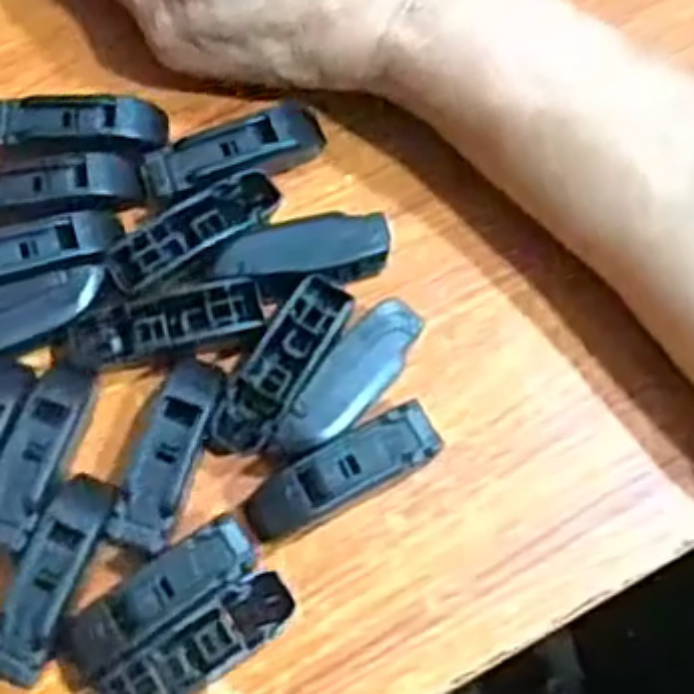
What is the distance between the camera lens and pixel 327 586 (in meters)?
0.327

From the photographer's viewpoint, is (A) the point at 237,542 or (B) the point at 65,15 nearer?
(A) the point at 237,542

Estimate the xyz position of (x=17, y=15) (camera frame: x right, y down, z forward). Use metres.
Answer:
(-0.112, -0.113, 0.382)

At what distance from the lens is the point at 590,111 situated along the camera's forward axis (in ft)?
1.066

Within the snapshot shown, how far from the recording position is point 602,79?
1.094ft

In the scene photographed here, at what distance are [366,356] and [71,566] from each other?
3.91 inches

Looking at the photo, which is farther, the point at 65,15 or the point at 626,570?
the point at 65,15

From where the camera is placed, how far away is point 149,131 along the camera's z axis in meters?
0.358

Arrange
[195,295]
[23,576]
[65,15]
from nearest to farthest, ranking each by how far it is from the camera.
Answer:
[23,576] → [195,295] → [65,15]

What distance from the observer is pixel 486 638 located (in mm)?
325

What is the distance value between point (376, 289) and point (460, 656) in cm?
10.4

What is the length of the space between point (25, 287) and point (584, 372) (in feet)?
0.538

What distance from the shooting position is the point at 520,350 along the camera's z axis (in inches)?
13.94

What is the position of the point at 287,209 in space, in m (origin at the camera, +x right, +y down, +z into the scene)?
(-0.018, -0.043, 0.361)

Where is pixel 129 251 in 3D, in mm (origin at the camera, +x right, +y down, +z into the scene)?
(-64, -28, 342)

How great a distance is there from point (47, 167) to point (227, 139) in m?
0.056

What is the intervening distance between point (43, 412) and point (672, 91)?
0.649ft

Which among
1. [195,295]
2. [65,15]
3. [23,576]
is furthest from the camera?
[65,15]

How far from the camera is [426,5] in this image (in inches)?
13.04

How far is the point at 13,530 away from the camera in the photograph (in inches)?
12.27

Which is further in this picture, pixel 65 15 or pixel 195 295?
pixel 65 15

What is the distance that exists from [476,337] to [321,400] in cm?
5.2

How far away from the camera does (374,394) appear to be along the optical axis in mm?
334
